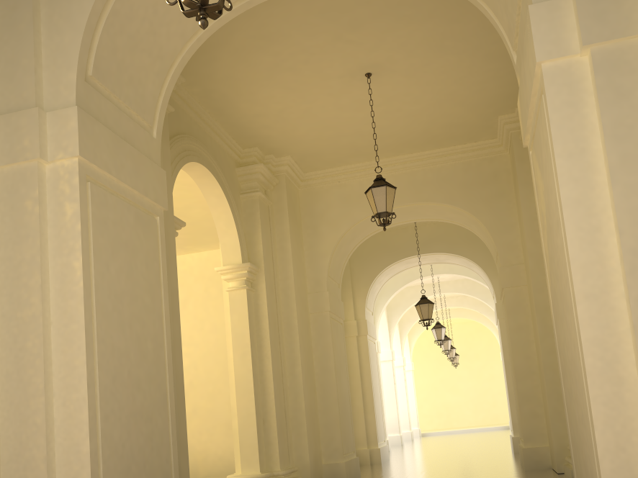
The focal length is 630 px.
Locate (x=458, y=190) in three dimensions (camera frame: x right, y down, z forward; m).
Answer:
(2.87, -0.98, 13.20)

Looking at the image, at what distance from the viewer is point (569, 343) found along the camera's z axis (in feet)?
14.8

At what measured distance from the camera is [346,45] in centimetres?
960

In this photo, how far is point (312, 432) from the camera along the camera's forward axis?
12.1m

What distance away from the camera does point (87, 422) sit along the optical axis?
470 cm

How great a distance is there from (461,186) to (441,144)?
0.96 m

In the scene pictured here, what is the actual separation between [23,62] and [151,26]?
1280mm

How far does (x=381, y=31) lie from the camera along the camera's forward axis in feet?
30.6

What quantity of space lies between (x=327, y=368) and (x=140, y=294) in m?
7.64

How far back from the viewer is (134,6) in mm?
6039

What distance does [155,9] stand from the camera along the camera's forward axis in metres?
6.25

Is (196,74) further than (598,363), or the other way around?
(196,74)

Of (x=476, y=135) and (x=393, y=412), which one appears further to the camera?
(x=393, y=412)

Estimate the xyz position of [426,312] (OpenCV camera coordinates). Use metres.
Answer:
(2.66, 1.80, 15.44)

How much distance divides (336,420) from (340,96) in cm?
627

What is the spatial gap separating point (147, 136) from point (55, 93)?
1.15m

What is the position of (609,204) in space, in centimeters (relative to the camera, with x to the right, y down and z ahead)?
(190, -22, 415)

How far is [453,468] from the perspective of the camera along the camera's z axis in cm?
1322

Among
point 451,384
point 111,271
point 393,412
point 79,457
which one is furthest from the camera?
point 451,384

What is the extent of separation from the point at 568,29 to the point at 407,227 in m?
13.5

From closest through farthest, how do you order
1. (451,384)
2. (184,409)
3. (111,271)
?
(111,271)
(184,409)
(451,384)

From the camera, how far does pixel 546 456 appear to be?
11.4 meters
